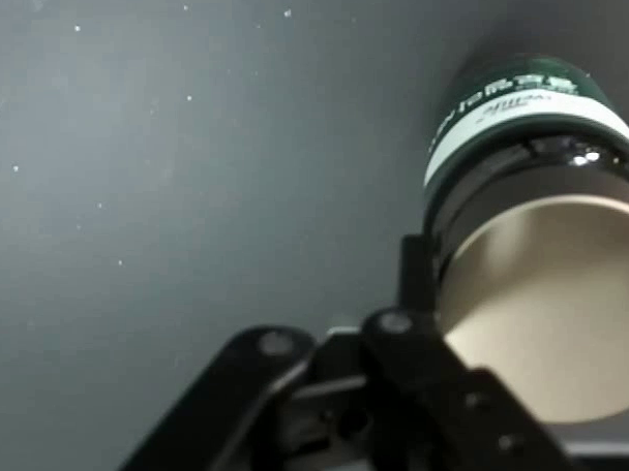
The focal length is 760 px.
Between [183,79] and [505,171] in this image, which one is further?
[183,79]

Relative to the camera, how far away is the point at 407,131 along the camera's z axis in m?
0.276

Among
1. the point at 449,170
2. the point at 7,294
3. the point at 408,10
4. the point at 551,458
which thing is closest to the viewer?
the point at 551,458

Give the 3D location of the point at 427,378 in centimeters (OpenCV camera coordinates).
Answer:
(1.5, 1.9, 10.3)

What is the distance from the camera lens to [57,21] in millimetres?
264

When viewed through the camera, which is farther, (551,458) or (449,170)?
(449,170)

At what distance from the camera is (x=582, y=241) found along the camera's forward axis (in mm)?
141

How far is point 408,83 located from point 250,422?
0.188 m

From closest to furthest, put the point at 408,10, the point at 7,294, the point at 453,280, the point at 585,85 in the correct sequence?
1. the point at 453,280
2. the point at 585,85
3. the point at 408,10
4. the point at 7,294

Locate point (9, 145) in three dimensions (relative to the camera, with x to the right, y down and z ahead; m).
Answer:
(-0.106, -0.032, 0.286)

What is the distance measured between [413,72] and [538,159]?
4.75 inches

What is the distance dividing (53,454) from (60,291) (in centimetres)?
8.2

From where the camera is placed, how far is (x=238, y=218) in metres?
0.295

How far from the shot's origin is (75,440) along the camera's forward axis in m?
0.345

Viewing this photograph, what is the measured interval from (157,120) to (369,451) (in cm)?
18.5

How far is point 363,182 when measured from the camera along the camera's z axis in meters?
0.285

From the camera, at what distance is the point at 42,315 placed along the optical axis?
1.042 feet

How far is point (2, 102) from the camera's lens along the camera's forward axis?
279 millimetres

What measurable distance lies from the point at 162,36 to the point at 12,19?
48 millimetres

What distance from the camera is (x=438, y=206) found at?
0.168 meters

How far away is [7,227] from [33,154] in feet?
0.105

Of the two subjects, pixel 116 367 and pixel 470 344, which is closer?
pixel 470 344

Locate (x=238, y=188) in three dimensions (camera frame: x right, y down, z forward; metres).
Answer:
(-0.027, -0.018, 0.289)
